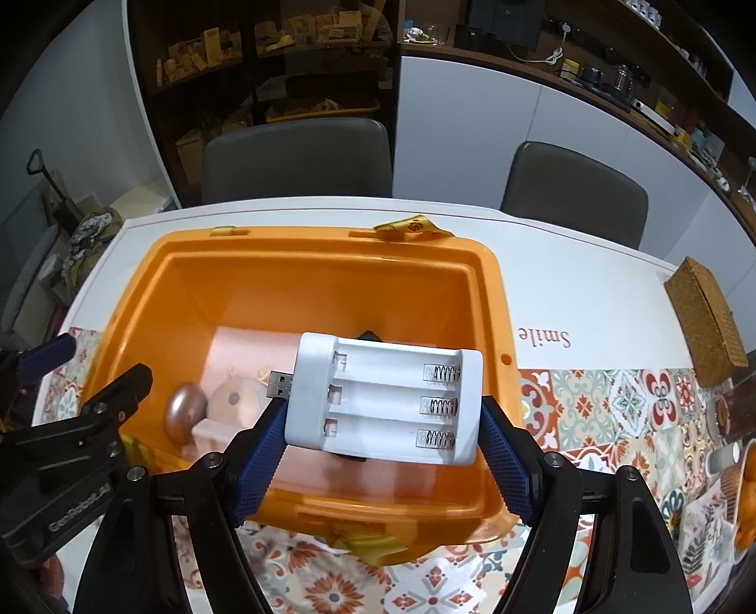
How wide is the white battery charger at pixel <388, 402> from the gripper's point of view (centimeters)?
Approximately 4.7 cm.
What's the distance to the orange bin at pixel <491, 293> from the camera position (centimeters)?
17.9 cm.
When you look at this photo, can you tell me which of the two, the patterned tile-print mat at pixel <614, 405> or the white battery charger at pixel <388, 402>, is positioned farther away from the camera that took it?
That's the patterned tile-print mat.
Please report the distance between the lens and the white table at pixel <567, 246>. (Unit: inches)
Roughly 17.2 in.
